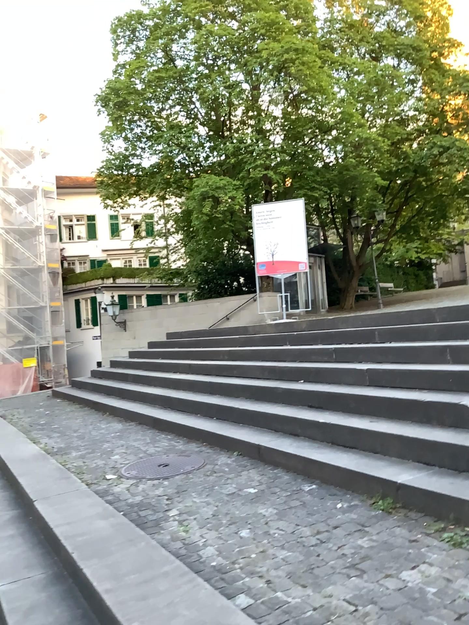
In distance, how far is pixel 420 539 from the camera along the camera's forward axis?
2.27 meters

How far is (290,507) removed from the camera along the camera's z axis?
9.18ft

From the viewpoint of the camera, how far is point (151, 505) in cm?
302

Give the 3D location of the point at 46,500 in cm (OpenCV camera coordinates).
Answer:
(-119, 125, 332)

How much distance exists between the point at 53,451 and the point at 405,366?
3.04 metres

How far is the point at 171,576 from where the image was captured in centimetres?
211

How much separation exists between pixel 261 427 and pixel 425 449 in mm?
1596

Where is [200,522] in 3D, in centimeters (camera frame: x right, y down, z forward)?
(-17, 112, 269)

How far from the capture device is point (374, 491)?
284cm

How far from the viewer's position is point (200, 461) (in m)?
3.90

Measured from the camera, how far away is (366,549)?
2219 millimetres

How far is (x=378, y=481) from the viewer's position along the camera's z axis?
2.82 meters

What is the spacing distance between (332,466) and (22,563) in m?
1.79

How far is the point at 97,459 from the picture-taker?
4.18 meters

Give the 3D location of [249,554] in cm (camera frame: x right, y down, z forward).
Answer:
(7, 108, 226)
